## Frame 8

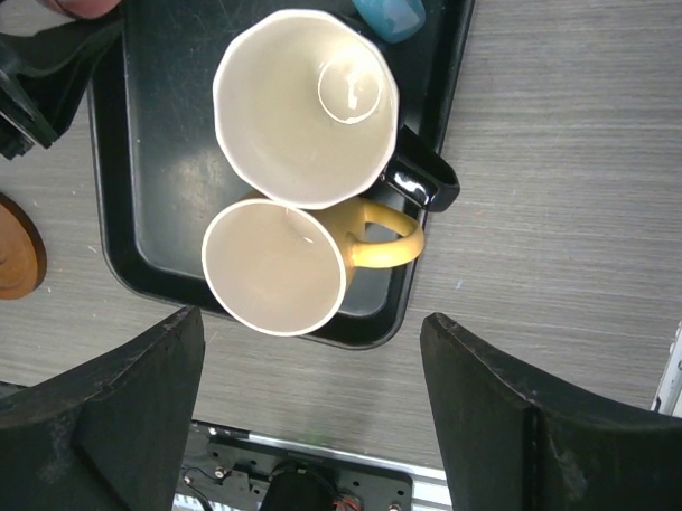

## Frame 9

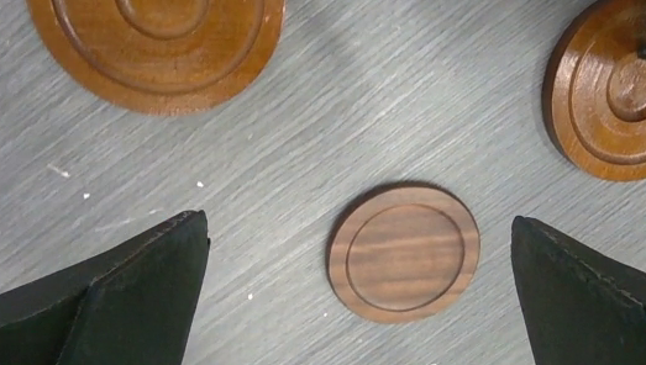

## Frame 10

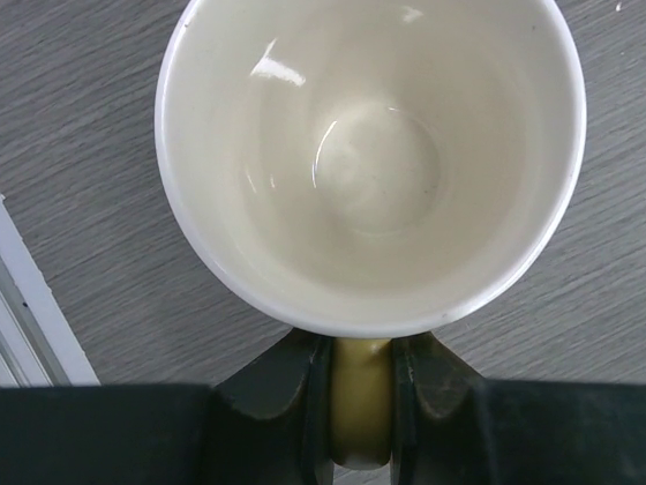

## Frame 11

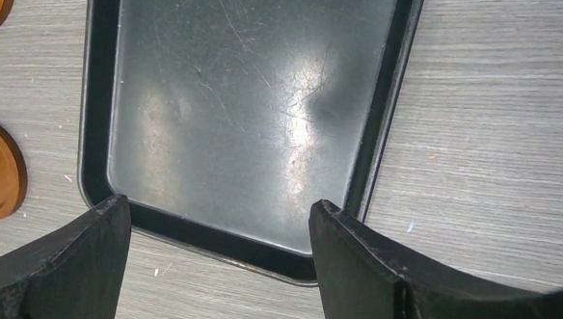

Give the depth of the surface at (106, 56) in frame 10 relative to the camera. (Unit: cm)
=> 21.8
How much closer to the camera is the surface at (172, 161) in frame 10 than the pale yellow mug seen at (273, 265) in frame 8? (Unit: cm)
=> 20.9
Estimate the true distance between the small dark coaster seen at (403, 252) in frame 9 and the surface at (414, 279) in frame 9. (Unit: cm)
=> 2.0
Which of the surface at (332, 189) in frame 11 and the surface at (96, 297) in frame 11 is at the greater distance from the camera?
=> surface at (332, 189) in frame 11
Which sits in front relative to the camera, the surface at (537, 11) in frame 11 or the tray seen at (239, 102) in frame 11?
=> surface at (537, 11) in frame 11
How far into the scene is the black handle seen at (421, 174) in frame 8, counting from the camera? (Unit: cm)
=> 22.1
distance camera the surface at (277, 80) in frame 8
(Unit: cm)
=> 25.6
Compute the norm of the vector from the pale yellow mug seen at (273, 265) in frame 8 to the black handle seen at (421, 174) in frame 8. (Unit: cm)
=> 12.2
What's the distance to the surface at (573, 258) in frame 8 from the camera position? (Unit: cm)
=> 32.2
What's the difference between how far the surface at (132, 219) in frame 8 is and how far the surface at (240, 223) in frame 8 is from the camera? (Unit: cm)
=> 11.5
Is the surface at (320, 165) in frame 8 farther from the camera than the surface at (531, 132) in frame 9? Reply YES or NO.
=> NO
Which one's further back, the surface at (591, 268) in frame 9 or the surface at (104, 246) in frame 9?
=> surface at (104, 246) in frame 9
